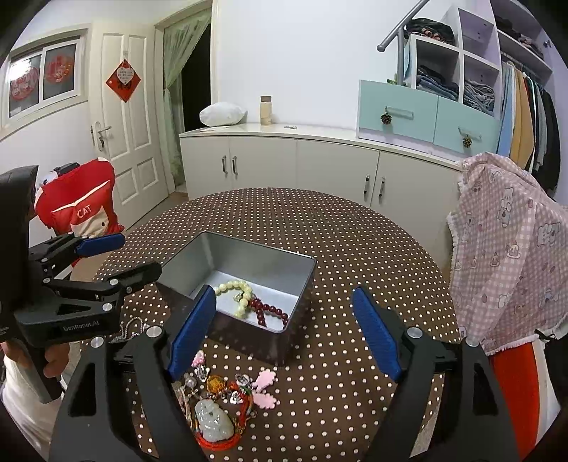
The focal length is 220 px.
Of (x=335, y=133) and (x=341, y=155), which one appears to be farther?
(x=335, y=133)

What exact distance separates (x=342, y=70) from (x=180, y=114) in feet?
6.34

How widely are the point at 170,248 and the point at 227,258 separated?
13.5 cm

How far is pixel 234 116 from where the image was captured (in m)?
1.32

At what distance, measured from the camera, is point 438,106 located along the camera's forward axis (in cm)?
67.2

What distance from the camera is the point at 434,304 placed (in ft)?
0.74

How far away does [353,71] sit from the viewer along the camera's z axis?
39.65 inches

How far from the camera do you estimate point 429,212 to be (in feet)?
2.77

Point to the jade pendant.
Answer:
(214, 420)

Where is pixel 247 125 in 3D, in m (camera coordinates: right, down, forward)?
(-0.233, -0.680, 1.285)

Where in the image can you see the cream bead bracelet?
[239, 292]

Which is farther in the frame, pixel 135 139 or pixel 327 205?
pixel 135 139

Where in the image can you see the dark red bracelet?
(272, 311)

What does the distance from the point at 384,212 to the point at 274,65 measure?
116.7 cm

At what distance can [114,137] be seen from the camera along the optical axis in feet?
4.29

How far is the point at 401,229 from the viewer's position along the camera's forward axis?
1.242 ft

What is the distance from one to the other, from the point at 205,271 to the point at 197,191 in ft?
3.94

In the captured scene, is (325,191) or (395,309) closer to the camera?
(395,309)

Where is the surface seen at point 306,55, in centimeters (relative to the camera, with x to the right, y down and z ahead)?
(14.7, -110.9, 104.9)

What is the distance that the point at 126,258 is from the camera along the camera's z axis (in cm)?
30.1
